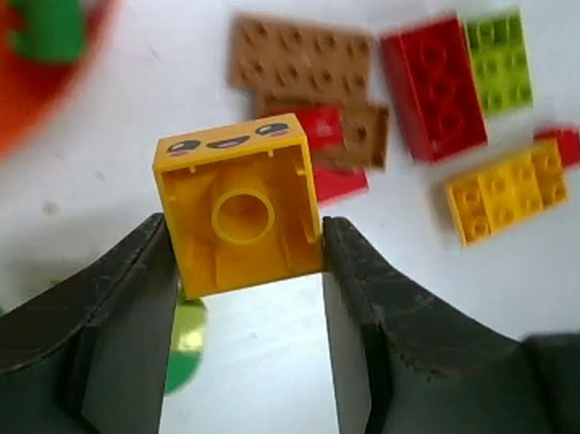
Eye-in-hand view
Depth of point (493, 242) from the viewer, in inches? Round it.
Its depth is about 13 in.
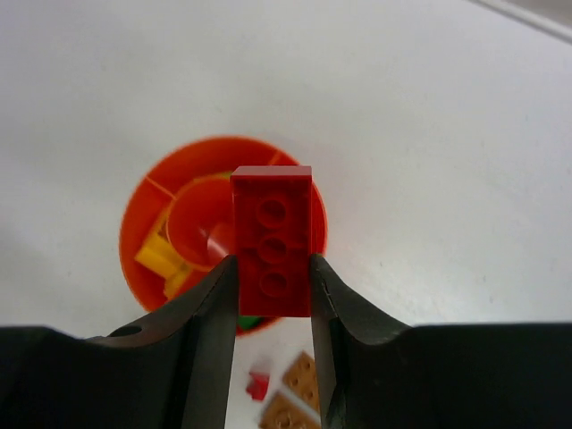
Depth of point (228, 266) from the viewer, in inches? Round it.
Its depth is about 5 in.
